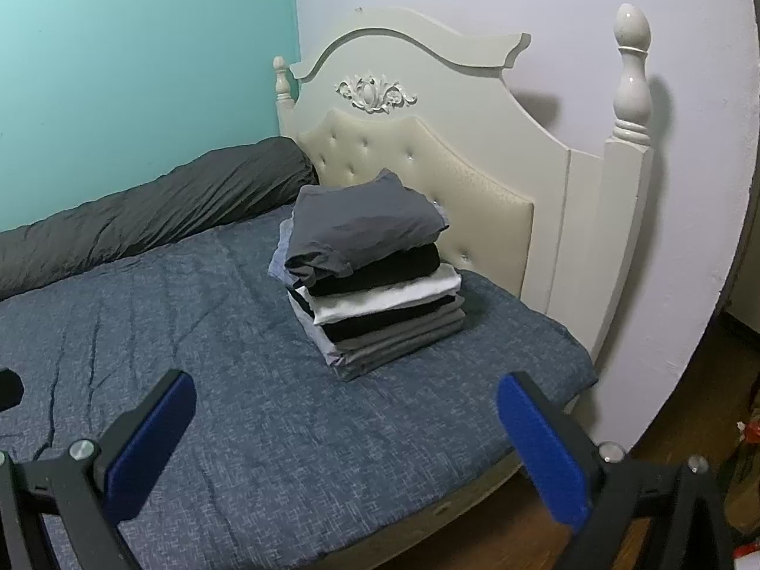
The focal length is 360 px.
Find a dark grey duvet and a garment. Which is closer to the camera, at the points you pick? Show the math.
Dark grey duvet: pixel (293, 463), depth ~ 45.0 cm
Garment: pixel (333, 308), depth ~ 51.8 cm
Comparison: 45.0 < 51.8
Closer: dark grey duvet
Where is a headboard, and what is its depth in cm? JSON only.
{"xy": [408, 95], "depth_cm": 77.1}
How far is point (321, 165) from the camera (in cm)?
127.2
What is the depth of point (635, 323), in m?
0.52
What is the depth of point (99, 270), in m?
1.03
